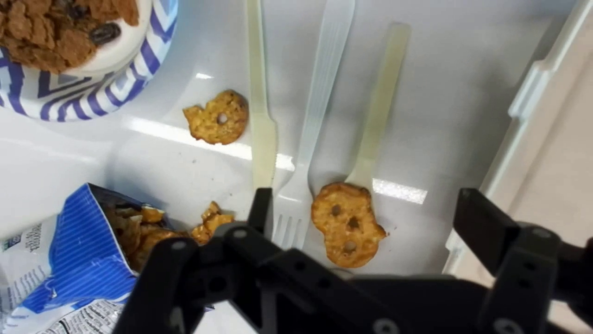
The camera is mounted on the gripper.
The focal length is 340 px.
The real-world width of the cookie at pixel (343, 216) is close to 0.036 m.
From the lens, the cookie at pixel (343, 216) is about 0.226 m away.
